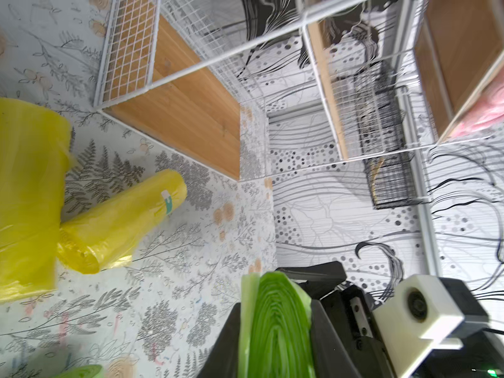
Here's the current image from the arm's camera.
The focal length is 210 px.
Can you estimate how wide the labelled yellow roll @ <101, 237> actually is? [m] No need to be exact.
0.05 m.

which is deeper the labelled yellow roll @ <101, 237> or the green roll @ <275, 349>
The labelled yellow roll.

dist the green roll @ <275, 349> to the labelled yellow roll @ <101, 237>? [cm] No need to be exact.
20 cm.

